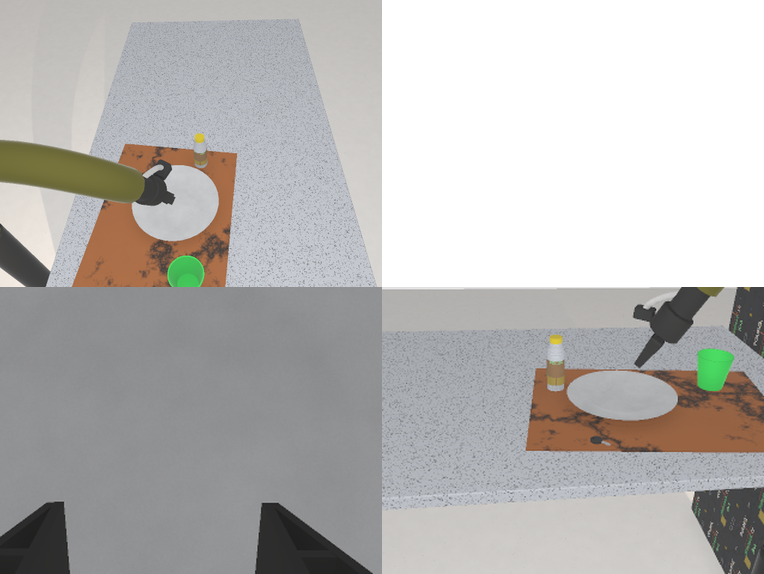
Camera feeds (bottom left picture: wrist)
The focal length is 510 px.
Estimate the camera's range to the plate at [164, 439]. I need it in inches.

7.8 in

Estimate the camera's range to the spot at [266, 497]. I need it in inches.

7.7 in

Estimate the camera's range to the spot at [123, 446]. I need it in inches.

7.8 in

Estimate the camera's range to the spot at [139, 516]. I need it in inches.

7.6 in

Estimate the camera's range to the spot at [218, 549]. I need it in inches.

7.5 in

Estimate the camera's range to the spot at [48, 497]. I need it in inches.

7.6 in

